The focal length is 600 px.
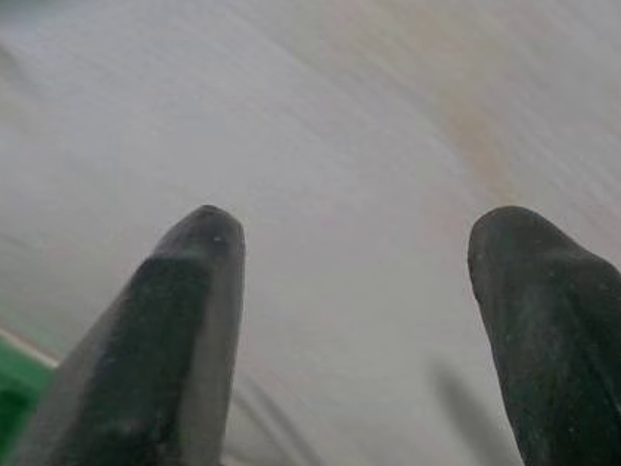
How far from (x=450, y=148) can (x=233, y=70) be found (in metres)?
0.055

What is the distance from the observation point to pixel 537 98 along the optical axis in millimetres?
105

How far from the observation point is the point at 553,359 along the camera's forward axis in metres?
0.071

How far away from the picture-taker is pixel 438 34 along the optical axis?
0.106 m

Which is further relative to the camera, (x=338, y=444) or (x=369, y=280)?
(x=338, y=444)

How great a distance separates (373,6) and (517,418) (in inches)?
2.92

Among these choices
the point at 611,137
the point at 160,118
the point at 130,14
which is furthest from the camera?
the point at 160,118

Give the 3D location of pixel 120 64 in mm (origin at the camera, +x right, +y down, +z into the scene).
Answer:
(-54, -47, 166)

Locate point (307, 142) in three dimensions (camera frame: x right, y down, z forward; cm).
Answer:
(-0.1, -2.3, 14.9)

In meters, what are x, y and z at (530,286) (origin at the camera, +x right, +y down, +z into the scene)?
(0.029, 0.007, 0.079)

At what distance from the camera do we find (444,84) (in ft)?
0.376

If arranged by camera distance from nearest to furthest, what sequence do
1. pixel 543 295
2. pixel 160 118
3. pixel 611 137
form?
pixel 543 295 → pixel 611 137 → pixel 160 118

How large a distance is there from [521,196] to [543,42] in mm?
40

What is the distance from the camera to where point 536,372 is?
7.5 cm

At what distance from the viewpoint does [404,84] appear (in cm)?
12.0

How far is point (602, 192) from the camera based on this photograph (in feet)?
0.375

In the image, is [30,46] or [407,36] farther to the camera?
[30,46]

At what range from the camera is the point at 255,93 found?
144 millimetres

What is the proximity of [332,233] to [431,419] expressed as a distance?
0.391 ft

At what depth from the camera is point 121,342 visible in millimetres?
65

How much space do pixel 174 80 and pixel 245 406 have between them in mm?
377

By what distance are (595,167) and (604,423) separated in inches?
2.49
